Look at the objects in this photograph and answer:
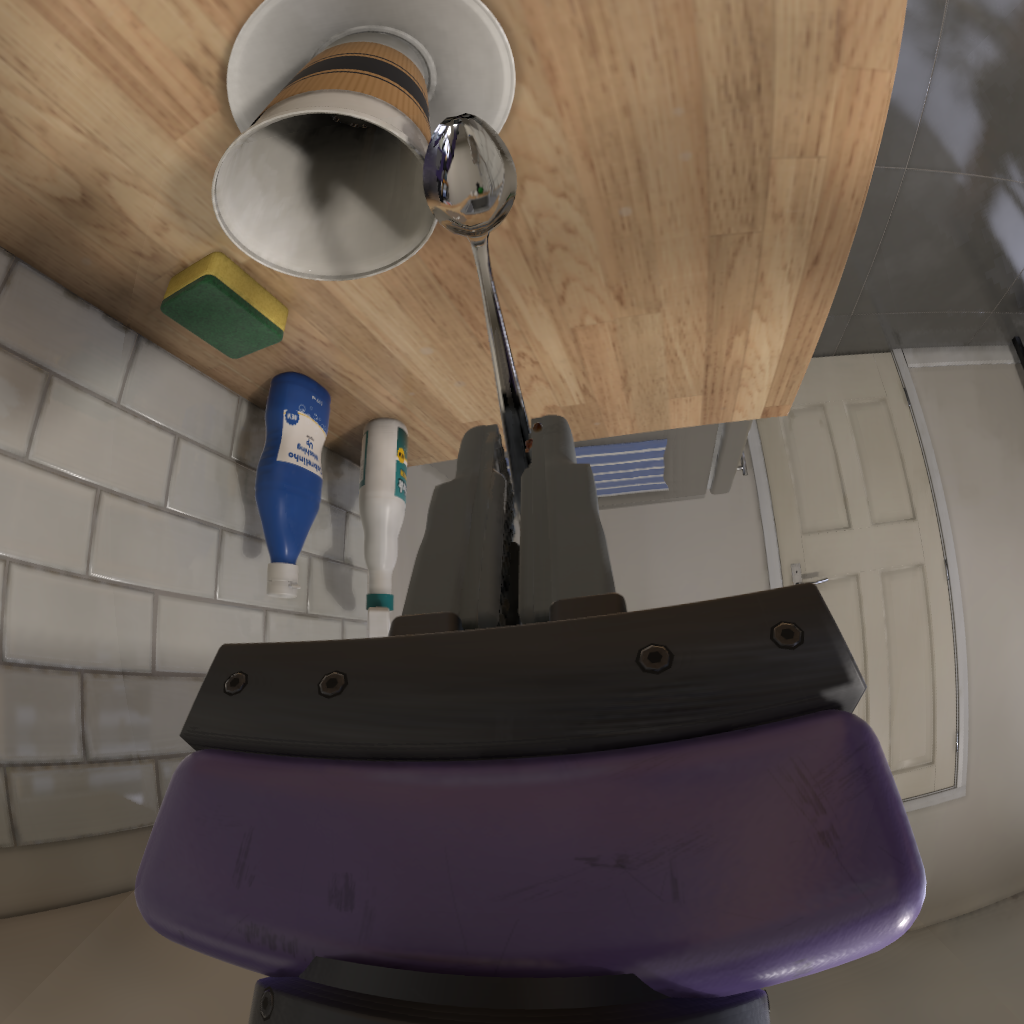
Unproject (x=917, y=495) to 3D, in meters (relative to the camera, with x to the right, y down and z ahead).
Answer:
(1.743, -0.071, 1.716)

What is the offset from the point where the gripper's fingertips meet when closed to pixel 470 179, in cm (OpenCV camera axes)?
(-1.6, -9.0, -1.5)

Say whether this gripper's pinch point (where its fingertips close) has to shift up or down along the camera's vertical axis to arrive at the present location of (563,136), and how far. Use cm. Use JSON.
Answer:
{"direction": "up", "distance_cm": 20.4}

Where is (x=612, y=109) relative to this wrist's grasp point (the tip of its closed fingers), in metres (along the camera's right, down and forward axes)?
(0.053, -0.210, 0.068)

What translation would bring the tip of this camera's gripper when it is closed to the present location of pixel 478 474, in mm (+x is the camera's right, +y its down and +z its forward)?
(-11, 6, -29)

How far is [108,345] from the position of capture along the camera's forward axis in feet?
1.12

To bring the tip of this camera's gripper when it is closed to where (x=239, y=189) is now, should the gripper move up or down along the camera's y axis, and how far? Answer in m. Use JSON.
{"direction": "up", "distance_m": 0.117}

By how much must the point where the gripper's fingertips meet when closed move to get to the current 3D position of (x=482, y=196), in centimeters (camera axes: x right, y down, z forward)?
(-1.2, -8.3, -1.4)

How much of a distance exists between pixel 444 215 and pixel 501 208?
1.7 centimetres

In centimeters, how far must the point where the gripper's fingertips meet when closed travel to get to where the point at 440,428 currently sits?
50.1

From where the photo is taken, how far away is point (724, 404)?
58.2cm

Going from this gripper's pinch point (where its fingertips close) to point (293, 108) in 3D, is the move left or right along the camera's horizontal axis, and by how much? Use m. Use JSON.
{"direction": "left", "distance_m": 0.076}

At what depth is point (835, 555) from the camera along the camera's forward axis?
5.874 ft

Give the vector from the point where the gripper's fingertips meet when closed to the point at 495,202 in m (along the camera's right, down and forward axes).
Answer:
(-0.008, -0.080, -0.016)

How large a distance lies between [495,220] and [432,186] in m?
0.02

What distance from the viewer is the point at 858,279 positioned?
146.2cm

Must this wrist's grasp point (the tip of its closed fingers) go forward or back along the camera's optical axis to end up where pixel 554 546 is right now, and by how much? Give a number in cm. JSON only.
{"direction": "back", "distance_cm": 5.8}

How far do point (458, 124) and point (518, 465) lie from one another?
0.11 meters

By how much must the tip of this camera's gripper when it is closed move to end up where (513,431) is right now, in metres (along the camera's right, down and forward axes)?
(-0.003, -0.009, -0.001)

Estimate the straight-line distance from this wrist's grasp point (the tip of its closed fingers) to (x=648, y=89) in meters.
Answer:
0.23
